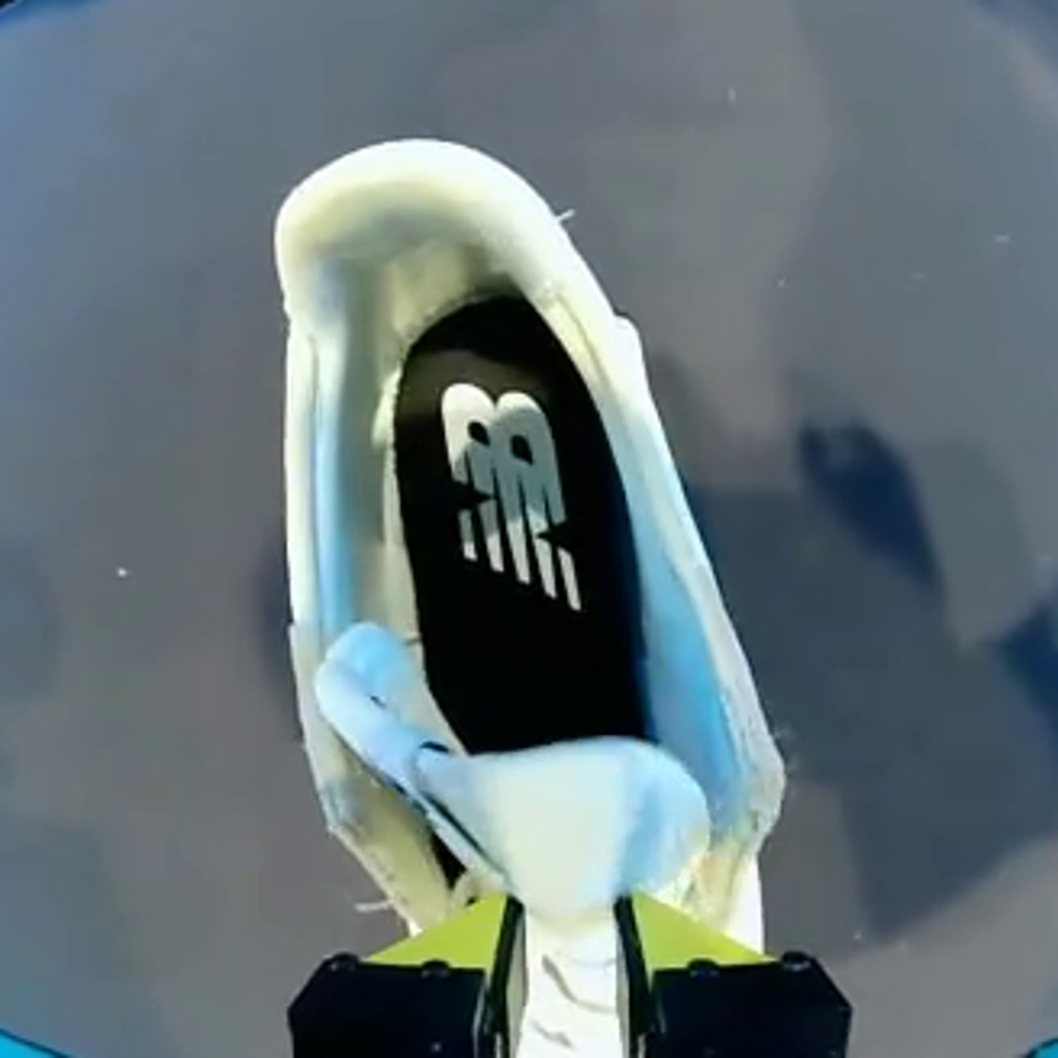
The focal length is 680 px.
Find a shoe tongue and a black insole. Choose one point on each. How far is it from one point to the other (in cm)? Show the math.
Shoe tongue: at (595, 820), depth: about 10.8 cm
Black insole: at (501, 459), depth: about 16.4 cm
Gap across the image: about 7.6 cm
Depth gap = 16.4 - 10.8 = 5.6 cm
Distance = sqrt(gap across the image^2 + depth gap^2) = sqrt(7.6^2 + 5.6^2) = 9.4 cm
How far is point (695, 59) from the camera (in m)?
0.187
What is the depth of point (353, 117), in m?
0.190
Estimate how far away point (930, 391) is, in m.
0.201
